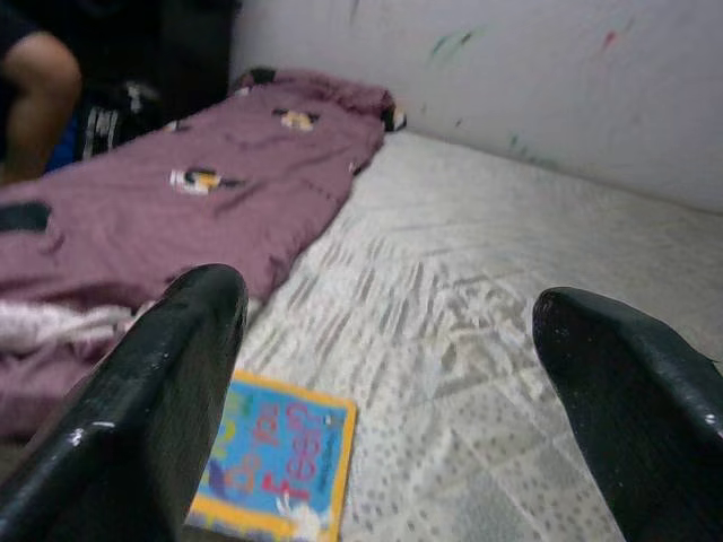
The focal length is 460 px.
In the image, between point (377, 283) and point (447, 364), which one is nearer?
point (447, 364)

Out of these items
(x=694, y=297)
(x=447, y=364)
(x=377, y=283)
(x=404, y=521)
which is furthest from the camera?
(x=694, y=297)

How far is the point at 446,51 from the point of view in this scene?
138.8 centimetres

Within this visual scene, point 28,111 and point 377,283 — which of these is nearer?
point 377,283

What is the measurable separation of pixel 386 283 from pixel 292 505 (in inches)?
15.43

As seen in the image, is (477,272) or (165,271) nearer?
(165,271)

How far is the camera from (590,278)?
2.904 feet

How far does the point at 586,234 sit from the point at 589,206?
21.9cm

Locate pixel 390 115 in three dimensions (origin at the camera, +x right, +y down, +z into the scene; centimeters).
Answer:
(7.9, -47.4, 140.8)

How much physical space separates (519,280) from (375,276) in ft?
0.892

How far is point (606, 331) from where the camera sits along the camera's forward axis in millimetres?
76

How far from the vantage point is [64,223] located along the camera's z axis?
0.680 metres

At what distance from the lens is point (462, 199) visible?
1.101 meters

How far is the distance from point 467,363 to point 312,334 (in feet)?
0.688

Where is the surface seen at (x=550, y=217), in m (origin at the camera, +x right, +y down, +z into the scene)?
(0.453, -0.129, 1.115)

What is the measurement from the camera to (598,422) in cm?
7.8

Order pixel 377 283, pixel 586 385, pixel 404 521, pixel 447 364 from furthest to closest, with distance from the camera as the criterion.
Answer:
1. pixel 377 283
2. pixel 447 364
3. pixel 404 521
4. pixel 586 385

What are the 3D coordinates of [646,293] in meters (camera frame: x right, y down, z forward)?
(0.546, 0.044, 0.884)

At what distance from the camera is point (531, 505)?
0.457m

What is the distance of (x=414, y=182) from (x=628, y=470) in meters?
1.094

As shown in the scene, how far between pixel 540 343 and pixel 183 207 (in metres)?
0.760

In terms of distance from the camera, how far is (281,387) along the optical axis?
513 mm

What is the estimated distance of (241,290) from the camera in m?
0.098
